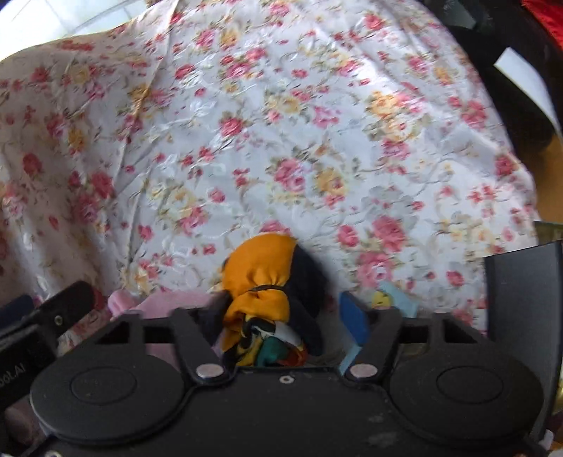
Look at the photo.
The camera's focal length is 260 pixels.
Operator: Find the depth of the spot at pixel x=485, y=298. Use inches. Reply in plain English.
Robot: The depth of the spot at pixel x=485, y=298 is 6.2 inches.
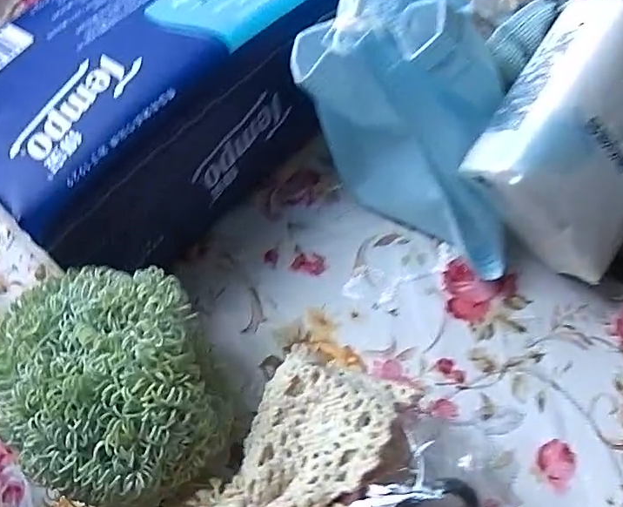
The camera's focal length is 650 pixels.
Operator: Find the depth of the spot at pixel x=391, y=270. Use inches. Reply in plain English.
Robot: The depth of the spot at pixel x=391, y=270 is 7.7 inches.
